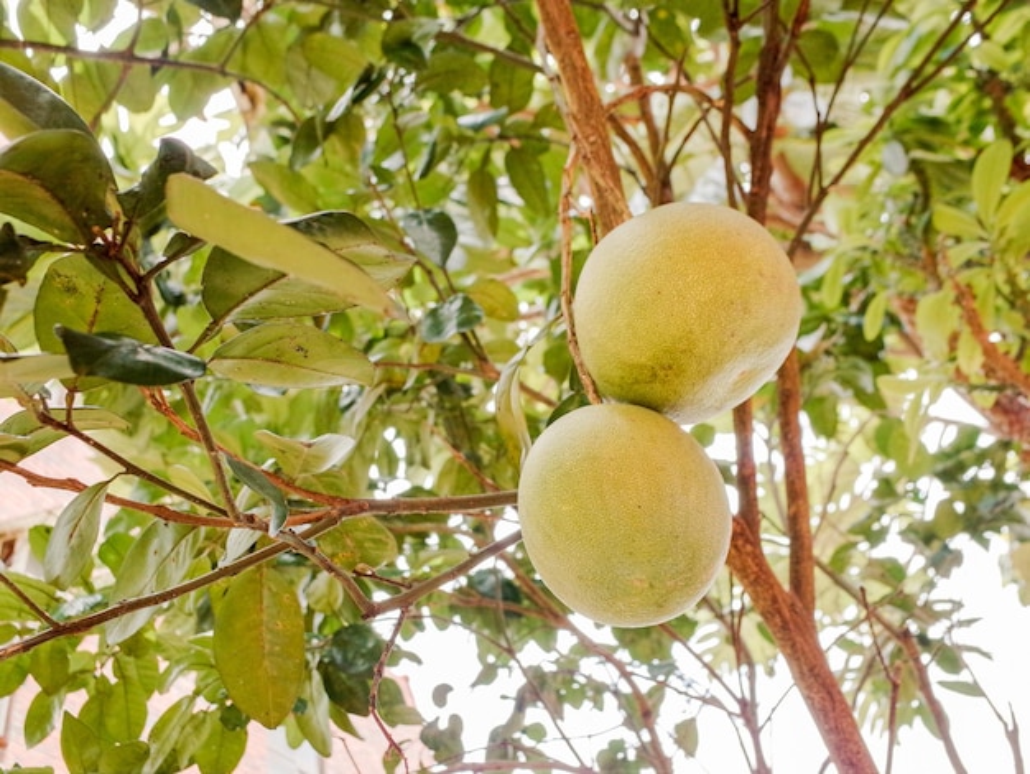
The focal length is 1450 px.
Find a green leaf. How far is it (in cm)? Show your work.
Pixel: (269, 242)
Edges: (167, 191), (395, 307)
Span in the image = √((395 - 167)² + (307 - 191)²) = 256 px
True span ≈ 11.9 cm
Depth = focal length × true span / span in the image = 1450 × 11.9 / 256 = 67.4 cm
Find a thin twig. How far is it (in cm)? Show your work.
Pixel: (568, 274)
Edges: (571, 149), (591, 402)
Span in the image = √((591 - 571)² + (402 - 149)²) = 254 px
True span ≈ 16.5 cm
Depth = focal length × true span / span in the image = 1450 × 16.5 / 254 = 94.2 cm
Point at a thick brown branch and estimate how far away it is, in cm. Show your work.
Pixel: (797, 484)
Edges: (787, 356), (810, 613)
Span in the image = √((810 - 787)² + (613 - 356)²) = 258 px
True span ≈ 23.5 cm
Depth = focal length × true span / span in the image = 1450 × 23.5 / 258 = 132.1 cm
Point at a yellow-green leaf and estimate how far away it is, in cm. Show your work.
Pixel: (74, 537)
Edges: (55, 585), (102, 481)
Span in the image = √((102 - 55)² + (585 - 481)²) = 114 px
True span ≈ 7.4 cm
Depth = focal length × true span / span in the image = 1450 × 7.4 / 114 = 94.1 cm
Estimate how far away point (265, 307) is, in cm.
85.9
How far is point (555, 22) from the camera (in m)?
1.165
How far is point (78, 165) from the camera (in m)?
0.764
